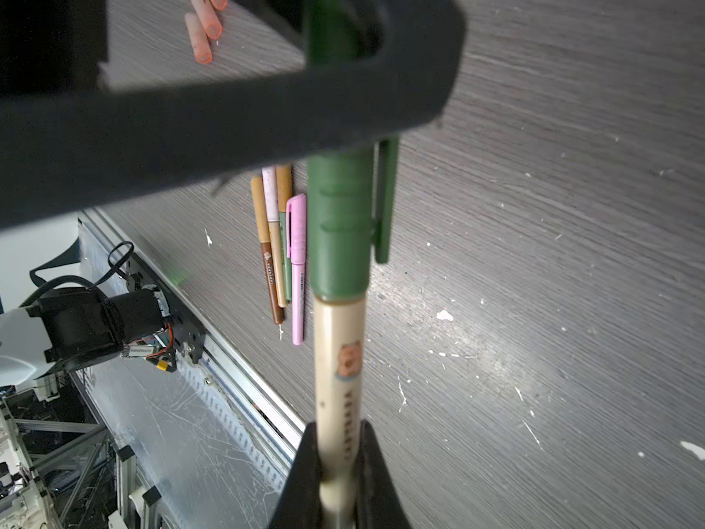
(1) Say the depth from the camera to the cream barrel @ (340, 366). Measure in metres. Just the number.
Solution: 0.064
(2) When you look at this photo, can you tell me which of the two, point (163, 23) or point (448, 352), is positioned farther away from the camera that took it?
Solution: point (163, 23)
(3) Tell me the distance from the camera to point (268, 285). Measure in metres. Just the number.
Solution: 0.299
